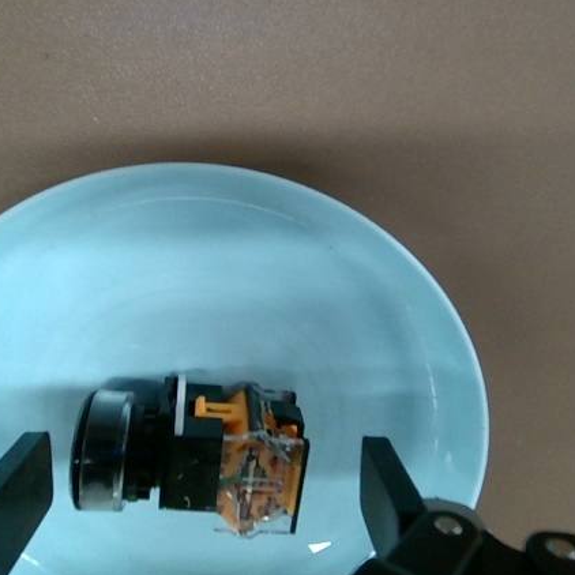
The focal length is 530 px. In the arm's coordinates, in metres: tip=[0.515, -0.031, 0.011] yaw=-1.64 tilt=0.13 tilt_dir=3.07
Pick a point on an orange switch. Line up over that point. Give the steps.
Orange switch: at (195, 451)
Going straight down, the gripper lands at: (211, 448)
Error right in the picture ≈ -0.004 m
Error up in the picture ≈ 0.007 m
Picture right, in the arm's axes = (cos(yaw), sin(yaw)) = (cos(-1.64), sin(-1.64)) = (-0.069, -0.998)
Picture up, in the arm's axes = (-sin(yaw), cos(yaw)) = (0.998, -0.069)
Move = error right × picture right + error up × picture up = -0.004 × (-0.069, -0.998) + 0.007 × (0.998, -0.069) = (0.007, 0.004) m
Goal = tip + move = (0.515, -0.031) + (0.007, 0.004) = (0.522, -0.027) m
Distance to move = √(0.007² + 0.004²) = 0.008 m
Lined up before moving (within 0.02 m)? 0.008 < 0.02, so yes
